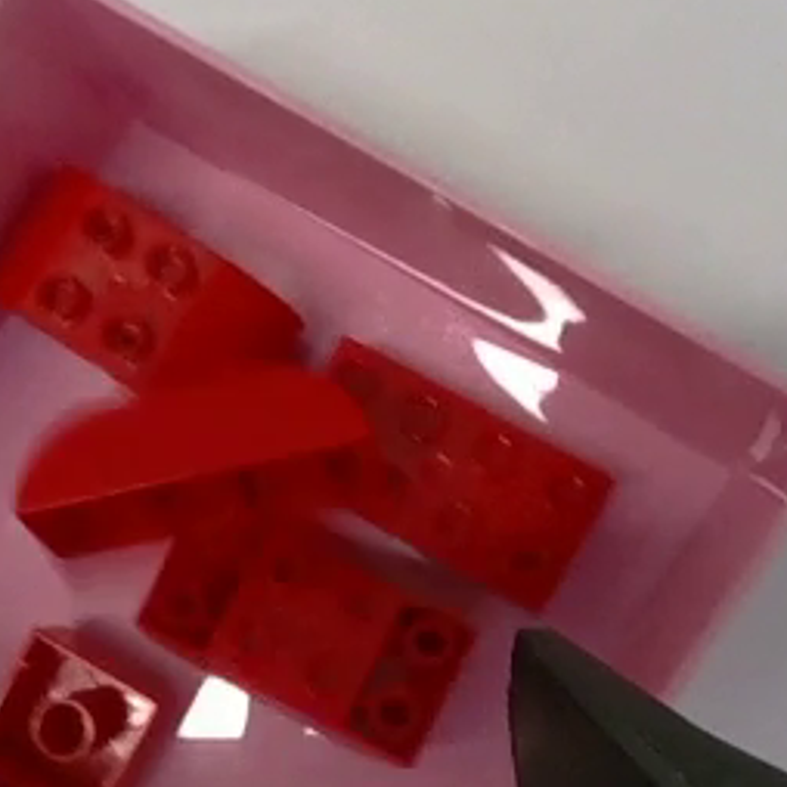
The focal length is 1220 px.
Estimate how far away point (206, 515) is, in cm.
24.8
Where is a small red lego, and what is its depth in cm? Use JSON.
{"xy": [69, 732], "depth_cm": 25.8}
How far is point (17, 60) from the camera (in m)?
0.227
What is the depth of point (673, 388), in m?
0.226
